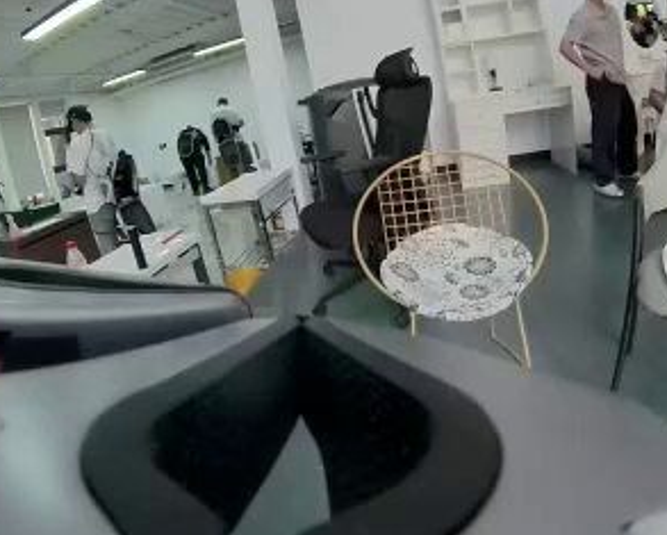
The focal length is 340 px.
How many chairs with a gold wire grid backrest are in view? Just one
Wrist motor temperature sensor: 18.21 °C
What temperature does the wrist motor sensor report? 18.21 °C
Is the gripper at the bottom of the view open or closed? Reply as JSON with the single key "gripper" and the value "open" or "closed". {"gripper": "open"}
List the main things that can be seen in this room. Chairs, people, tables, a desk with shelves, ceiling lights, bottles
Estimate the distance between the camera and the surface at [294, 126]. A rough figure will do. Approximately 2.6 m.
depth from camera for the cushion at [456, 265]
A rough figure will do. Approximately 1.0 m.
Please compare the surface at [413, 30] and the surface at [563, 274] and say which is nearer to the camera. The surface at [563, 274].
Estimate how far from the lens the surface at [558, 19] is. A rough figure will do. Approximately 2.3 m.
